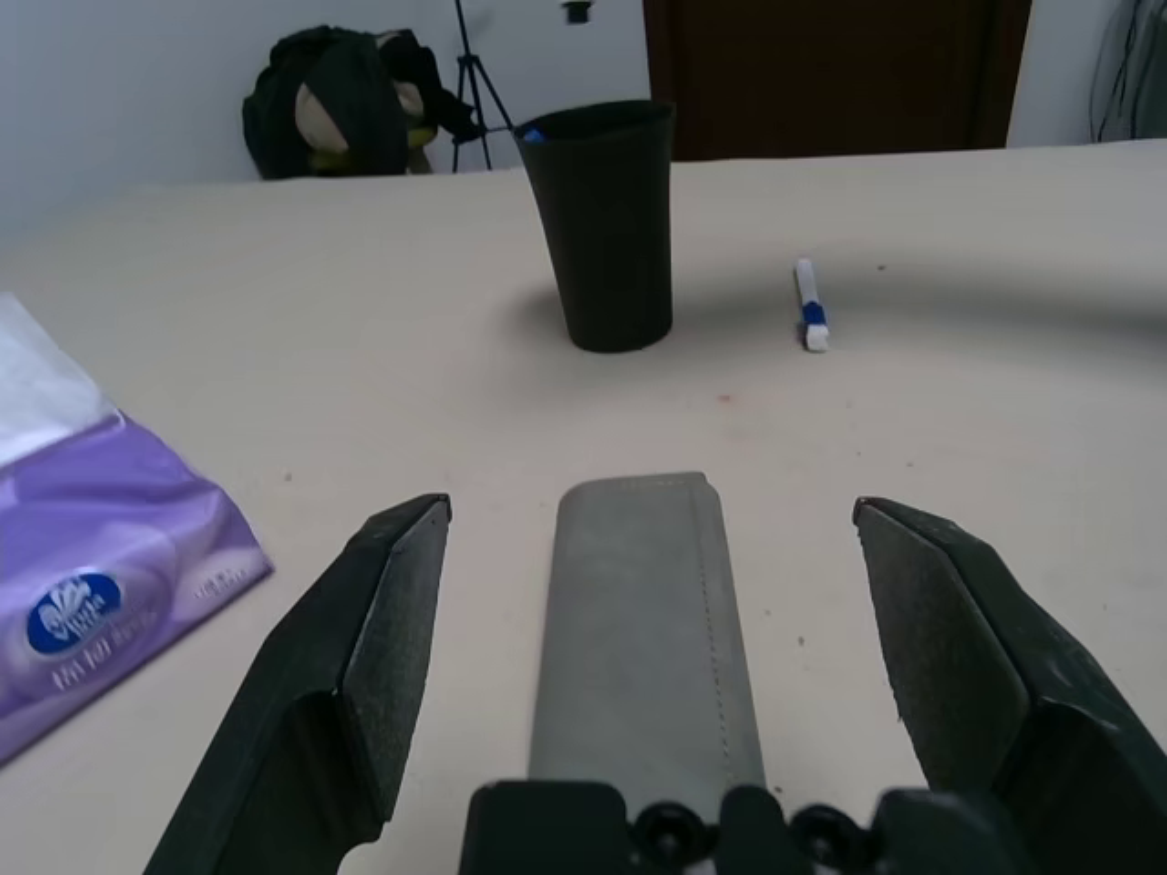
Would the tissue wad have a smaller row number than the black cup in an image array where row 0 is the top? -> no
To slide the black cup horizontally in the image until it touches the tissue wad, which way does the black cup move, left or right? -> left
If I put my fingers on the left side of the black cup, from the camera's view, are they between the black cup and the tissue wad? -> yes
